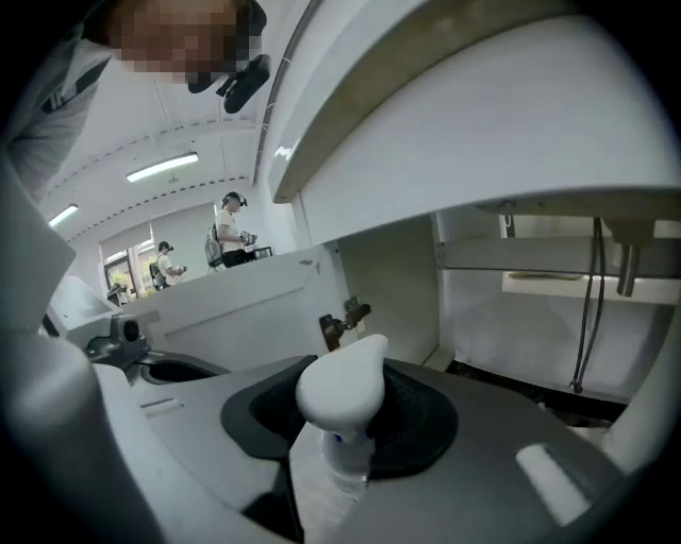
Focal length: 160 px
* **point 260,192 camera depth (centimetres):** 295.4
* **point 193,242 distance to camera (centimetres):** 266.1
* **nearer the camera, point 198,236 or point 452,238:** point 452,238
* **point 401,264/point 254,346 closer to camera:** point 254,346
* **depth reading for point 364,290 (centimetres):** 30.5
* **range point 452,238 to point 193,242 (centimetres):** 416.8
